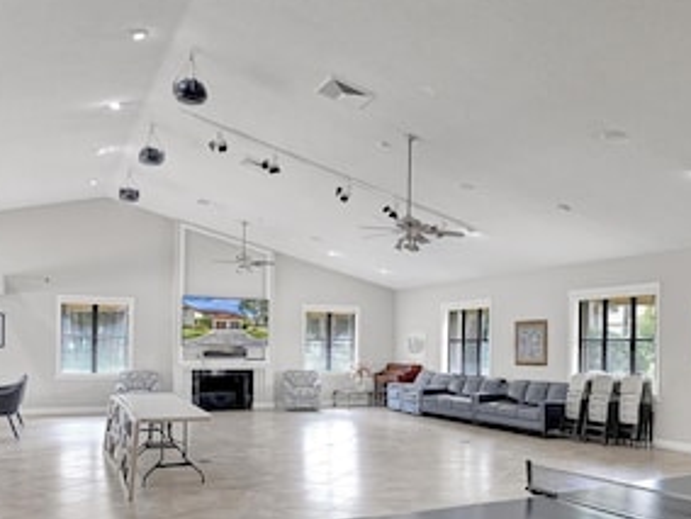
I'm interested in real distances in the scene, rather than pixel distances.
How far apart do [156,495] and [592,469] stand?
169 inches

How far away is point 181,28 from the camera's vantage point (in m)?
6.48

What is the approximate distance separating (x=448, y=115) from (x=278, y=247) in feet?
30.1

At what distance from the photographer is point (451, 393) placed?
512 inches

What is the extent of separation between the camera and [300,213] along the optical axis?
12.1 meters

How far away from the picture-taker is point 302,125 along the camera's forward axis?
8102mm

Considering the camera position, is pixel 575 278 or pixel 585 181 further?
pixel 575 278

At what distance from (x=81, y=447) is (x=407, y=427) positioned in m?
4.66

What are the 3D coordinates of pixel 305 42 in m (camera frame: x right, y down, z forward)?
(-0.25, -1.66, 6.12)

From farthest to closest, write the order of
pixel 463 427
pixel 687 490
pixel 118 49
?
1. pixel 463 427
2. pixel 118 49
3. pixel 687 490

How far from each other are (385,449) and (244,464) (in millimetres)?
1864

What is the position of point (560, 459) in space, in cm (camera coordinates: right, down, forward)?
(253, 235, 809)

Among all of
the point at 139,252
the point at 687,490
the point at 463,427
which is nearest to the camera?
the point at 687,490

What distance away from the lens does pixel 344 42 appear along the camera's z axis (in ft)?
19.4

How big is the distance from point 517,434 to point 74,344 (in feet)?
27.8

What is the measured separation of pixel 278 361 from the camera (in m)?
15.5

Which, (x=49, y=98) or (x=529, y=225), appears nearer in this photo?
(x=49, y=98)

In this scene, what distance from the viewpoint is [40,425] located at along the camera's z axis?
12375 mm

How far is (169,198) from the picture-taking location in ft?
44.9

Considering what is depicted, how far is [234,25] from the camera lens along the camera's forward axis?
6.18 metres

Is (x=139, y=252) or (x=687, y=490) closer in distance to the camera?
(x=687, y=490)

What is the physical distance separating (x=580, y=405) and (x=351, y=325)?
713 centimetres

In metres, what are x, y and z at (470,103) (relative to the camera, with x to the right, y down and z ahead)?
(1.09, -1.31, 6.29)
